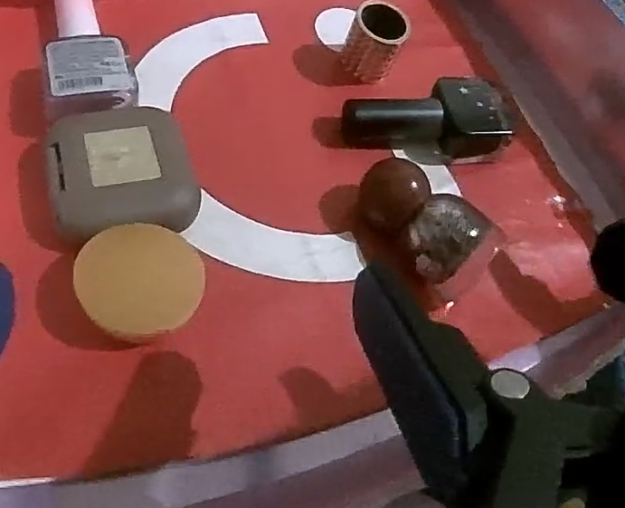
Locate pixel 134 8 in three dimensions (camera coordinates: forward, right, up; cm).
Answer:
(22.5, -7.9, 11.0)

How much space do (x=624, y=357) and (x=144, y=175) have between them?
0.695ft

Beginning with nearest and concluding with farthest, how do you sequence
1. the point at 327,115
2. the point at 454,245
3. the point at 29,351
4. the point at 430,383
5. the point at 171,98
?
1. the point at 430,383
2. the point at 29,351
3. the point at 454,245
4. the point at 171,98
5. the point at 327,115

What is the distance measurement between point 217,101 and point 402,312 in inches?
5.78

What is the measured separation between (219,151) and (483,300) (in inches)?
4.57

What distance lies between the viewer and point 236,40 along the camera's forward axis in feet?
0.77

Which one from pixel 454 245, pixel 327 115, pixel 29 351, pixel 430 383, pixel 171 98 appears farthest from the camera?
pixel 327 115

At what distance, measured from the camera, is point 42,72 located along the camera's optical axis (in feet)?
0.58

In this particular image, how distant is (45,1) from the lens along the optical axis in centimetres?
20.7

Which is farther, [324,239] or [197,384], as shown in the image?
[324,239]

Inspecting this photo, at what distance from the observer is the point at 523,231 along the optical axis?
230 millimetres

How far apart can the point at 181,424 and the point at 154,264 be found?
48 millimetres

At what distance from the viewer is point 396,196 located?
0.645ft

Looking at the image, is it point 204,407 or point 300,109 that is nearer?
point 204,407

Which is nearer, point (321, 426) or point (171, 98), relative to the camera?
point (321, 426)

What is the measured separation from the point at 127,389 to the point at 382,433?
3.10 inches

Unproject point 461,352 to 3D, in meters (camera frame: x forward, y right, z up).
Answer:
(0.091, 0.025, -0.017)

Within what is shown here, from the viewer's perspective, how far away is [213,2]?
24.0cm

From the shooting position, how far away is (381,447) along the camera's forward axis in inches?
6.55

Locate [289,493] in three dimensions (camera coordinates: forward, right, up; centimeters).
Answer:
(14.3, -0.3, -6.6)

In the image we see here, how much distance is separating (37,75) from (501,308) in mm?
205

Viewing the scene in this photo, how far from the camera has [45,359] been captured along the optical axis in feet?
0.49

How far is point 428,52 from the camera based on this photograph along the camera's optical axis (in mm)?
269
